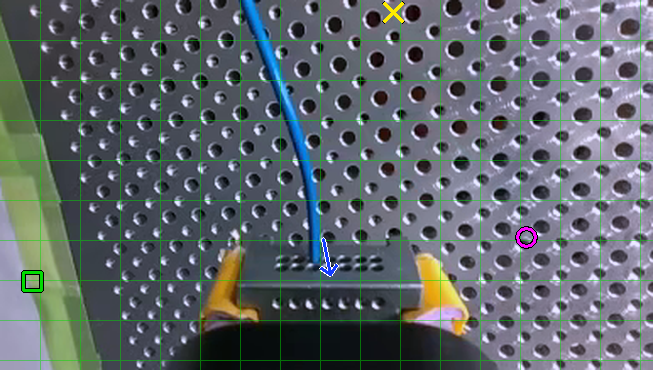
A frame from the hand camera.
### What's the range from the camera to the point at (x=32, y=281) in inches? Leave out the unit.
14.1

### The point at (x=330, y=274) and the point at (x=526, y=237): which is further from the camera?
point at (x=526, y=237)

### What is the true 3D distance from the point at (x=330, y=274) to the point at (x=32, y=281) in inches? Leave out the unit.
12.9

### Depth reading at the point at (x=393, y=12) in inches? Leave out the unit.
10.3

